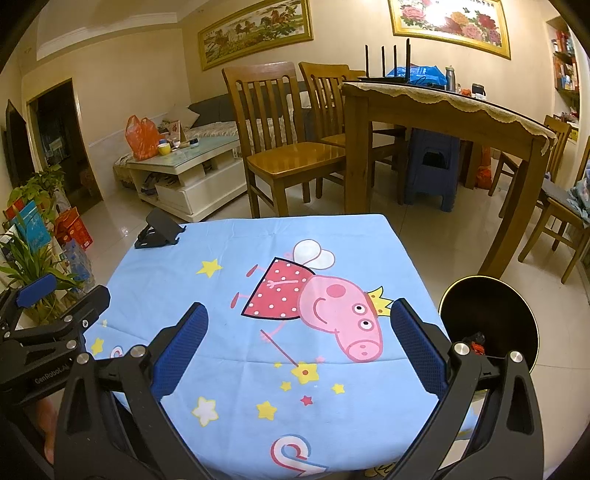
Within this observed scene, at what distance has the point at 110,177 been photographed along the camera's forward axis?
7.507 ft

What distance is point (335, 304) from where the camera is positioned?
1.037ft

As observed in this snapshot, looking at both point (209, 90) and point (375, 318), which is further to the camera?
point (209, 90)

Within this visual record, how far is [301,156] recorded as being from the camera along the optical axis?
3.272 ft

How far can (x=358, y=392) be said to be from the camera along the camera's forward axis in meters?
0.20

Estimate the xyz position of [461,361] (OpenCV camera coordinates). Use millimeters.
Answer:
(56, 42, 54)

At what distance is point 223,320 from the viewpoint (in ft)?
1.01

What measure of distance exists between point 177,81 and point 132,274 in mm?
3837

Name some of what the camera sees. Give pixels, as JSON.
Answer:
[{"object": "black bin", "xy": [490, 318]}]

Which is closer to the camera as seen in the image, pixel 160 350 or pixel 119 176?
pixel 160 350

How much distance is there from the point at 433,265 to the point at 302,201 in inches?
36.97

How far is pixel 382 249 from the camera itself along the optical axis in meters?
0.40

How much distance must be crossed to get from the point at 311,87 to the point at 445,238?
118.3 cm

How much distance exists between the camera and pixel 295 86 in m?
1.07

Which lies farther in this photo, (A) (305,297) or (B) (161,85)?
(B) (161,85)

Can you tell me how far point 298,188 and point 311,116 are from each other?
1.876 ft

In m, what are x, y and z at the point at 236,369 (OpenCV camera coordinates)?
(-0.078, 0.165, 0.244)

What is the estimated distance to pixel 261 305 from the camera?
0.33 metres
